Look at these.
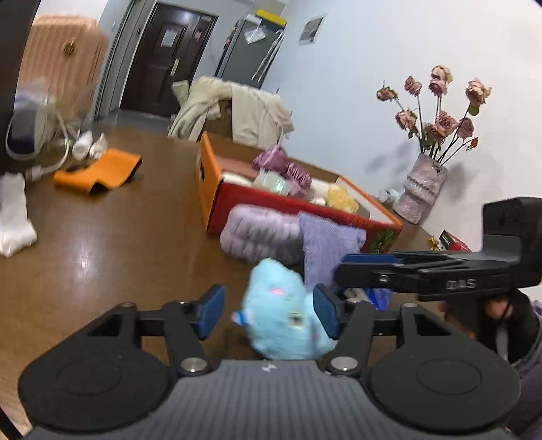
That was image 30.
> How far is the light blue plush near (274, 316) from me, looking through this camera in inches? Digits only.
5.8
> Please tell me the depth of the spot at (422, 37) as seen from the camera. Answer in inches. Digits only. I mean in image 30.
34.2
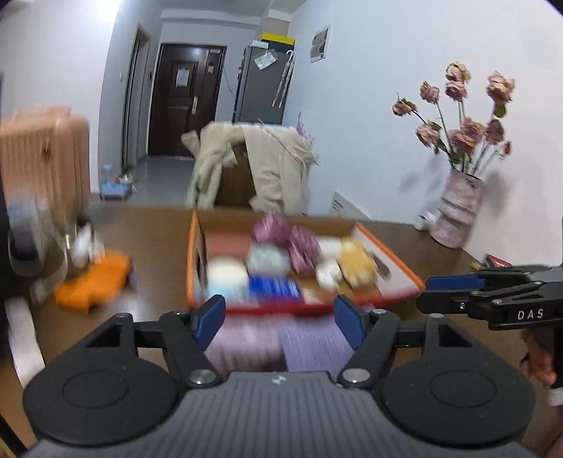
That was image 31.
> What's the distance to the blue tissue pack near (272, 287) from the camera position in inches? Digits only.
14.3
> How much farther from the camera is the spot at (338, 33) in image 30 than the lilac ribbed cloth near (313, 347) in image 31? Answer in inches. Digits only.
50.9
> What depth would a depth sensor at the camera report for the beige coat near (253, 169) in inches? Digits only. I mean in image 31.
44.8
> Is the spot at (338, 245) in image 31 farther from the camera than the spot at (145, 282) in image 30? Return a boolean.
true
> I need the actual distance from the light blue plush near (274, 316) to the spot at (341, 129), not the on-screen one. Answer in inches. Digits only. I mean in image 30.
57.3
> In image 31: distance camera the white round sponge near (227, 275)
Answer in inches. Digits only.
14.4
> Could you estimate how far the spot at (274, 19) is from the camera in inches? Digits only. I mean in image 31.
108.0
